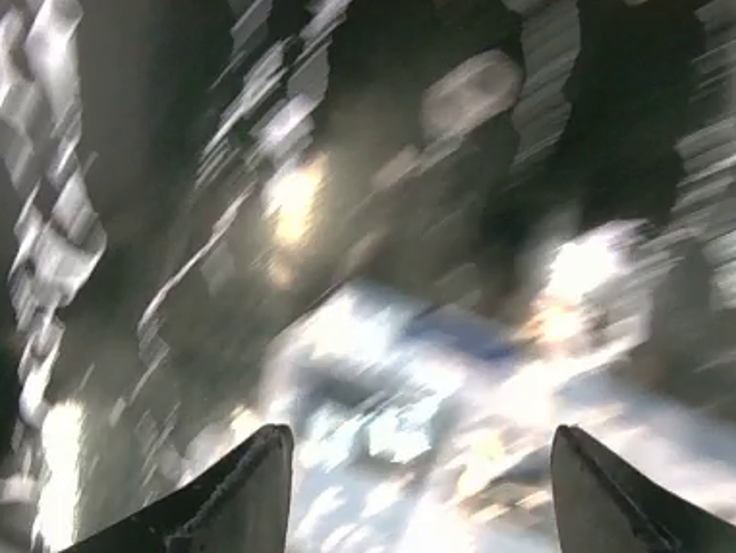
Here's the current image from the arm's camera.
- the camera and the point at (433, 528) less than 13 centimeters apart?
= No
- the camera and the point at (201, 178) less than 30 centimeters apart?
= Yes
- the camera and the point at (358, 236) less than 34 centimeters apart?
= Yes
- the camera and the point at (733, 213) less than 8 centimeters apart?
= No
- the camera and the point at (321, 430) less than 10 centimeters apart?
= No
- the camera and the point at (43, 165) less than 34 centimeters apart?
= Yes
